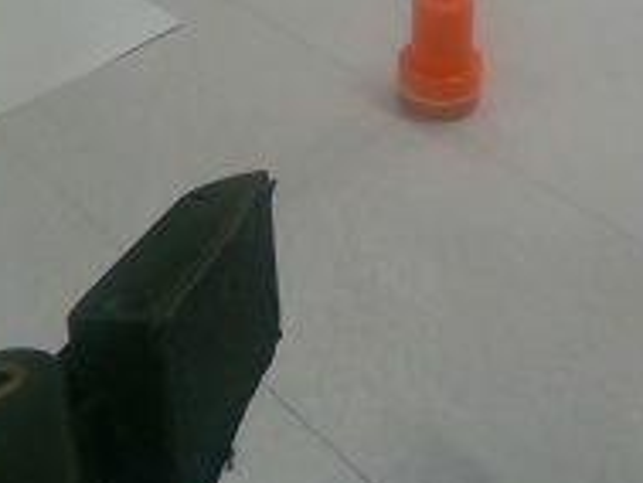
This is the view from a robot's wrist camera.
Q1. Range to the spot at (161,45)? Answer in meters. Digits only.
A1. 0.258

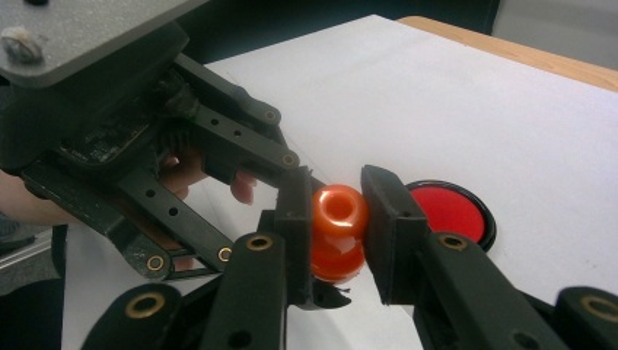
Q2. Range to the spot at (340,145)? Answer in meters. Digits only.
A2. 0.295

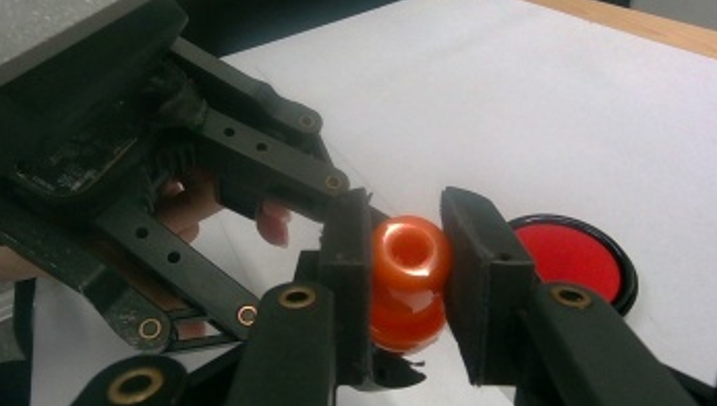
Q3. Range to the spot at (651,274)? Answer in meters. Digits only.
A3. 0.210

